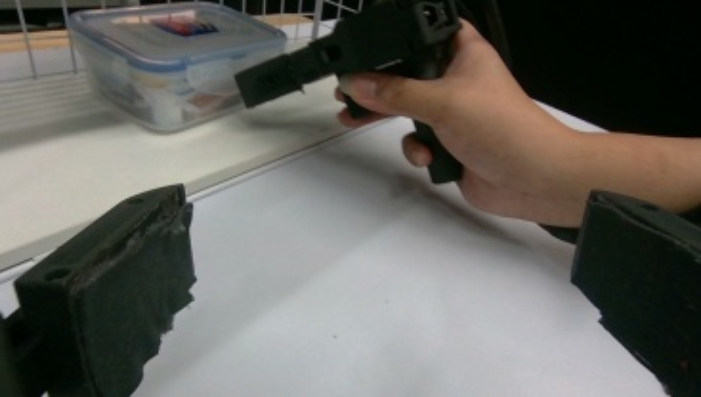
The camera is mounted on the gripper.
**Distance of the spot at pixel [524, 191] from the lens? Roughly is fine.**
0.22 m.

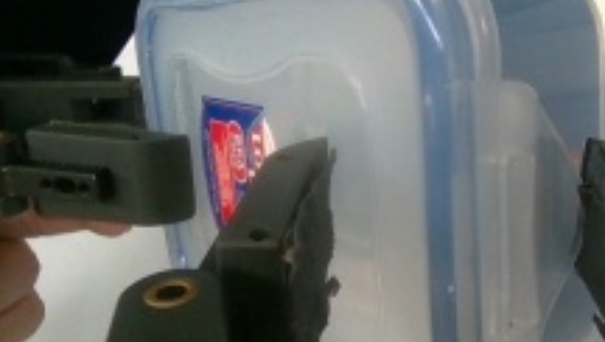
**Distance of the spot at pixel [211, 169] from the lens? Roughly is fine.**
0.17 m.

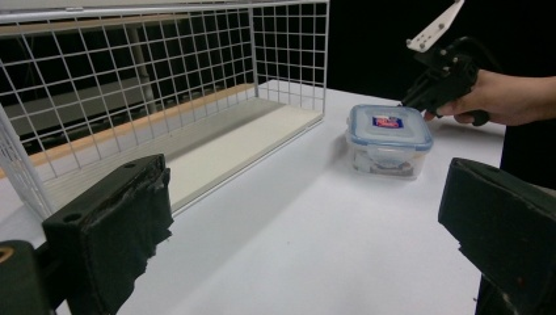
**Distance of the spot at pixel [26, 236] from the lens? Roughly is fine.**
0.27 m.

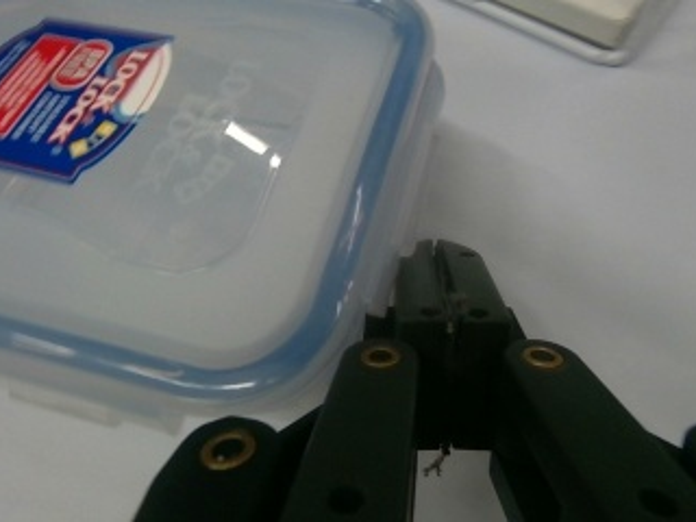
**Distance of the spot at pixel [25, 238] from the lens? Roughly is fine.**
0.13 m.

